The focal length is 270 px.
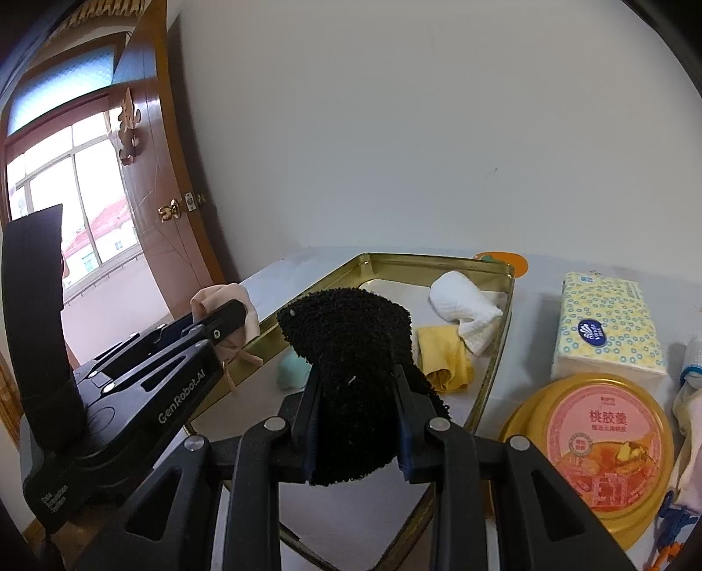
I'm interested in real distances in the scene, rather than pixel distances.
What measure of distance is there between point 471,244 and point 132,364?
18.22 inches

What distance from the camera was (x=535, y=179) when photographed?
30.3 centimetres

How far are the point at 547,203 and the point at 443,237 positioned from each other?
192mm

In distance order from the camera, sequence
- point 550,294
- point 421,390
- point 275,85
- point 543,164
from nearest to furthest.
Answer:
point 421,390 < point 550,294 < point 543,164 < point 275,85

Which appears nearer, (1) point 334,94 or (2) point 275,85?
(1) point 334,94

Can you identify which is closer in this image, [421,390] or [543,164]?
[421,390]

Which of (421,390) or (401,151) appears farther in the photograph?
(401,151)

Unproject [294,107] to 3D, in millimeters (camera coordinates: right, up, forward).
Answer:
(-118, 375, 470)

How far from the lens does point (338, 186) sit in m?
0.516

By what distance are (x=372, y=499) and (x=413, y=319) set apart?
7.19 inches

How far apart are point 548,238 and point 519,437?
1.261 ft

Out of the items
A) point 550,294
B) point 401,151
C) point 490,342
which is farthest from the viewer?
point 401,151

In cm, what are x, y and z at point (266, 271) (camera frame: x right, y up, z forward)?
(-17.5, 3.0, 54.6)

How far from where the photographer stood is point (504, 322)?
0.170 metres

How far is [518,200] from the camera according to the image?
0.335 m

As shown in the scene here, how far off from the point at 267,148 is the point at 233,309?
0.547m

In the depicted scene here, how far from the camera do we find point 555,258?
0.330 metres

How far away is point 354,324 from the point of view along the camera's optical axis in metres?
0.108

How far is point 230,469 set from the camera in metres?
0.060

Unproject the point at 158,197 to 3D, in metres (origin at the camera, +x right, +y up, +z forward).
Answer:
(-0.668, 0.318, 0.734)

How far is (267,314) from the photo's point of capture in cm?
36.8

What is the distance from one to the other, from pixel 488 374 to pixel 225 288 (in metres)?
0.178

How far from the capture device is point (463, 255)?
40.4cm
